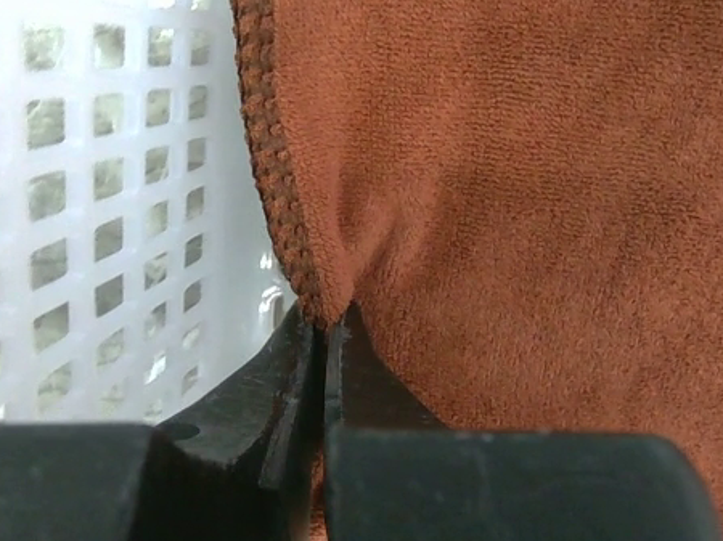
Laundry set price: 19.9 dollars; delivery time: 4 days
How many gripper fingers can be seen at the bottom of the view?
Two fingers
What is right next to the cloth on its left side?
A white plastic basket with square holes is next to the cloth on its left.
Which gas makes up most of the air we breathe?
Nitrogen
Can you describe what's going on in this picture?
A dark two-fingered gripper is pinching the stitched edge of a rust-brown, fuzzy cloth. To the left is a white plastic basket with rows of square holes.
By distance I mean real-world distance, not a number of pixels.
Say how far pixel (408, 341) is from pixel (352, 398). Reply in plain English.
That's roughly 5.2 cm.
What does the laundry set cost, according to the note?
The laundry set costs 19.9 dollars.
